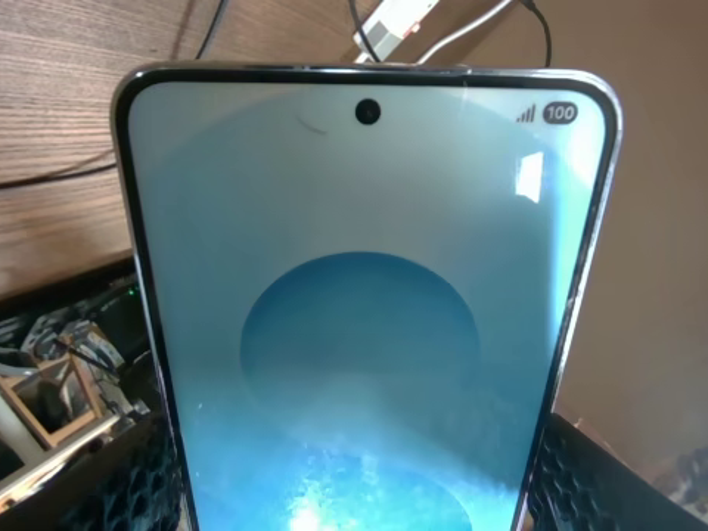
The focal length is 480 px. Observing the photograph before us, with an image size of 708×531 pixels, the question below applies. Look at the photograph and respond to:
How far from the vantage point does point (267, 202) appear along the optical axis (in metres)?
0.071

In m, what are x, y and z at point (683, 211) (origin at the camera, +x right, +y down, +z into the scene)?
(0.517, -0.084, 0.740)

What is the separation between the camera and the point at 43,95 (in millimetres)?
256

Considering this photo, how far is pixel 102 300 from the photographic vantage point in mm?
487

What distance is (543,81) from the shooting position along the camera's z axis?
6.4 centimetres

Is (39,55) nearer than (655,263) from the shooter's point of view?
Yes

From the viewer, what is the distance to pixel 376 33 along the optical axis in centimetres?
44.9

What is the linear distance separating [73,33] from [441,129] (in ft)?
0.814

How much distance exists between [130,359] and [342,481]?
464mm

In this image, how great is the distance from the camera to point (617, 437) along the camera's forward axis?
0.899 metres

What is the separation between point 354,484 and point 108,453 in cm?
4.6

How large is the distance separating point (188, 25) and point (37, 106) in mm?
97

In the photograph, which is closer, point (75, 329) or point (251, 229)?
point (251, 229)

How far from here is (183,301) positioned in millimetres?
78

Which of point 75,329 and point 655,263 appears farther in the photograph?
point 655,263

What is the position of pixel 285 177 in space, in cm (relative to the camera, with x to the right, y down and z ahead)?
(-1.0, -1.3, 7.0)

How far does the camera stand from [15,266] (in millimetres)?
380
